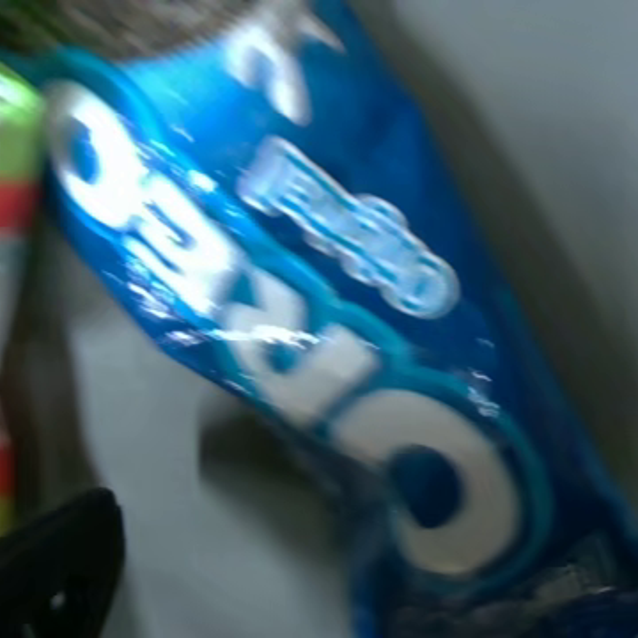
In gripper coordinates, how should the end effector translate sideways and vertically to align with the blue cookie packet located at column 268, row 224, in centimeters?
left by 1.7; up by 4.9
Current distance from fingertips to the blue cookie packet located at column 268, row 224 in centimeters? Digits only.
5.2
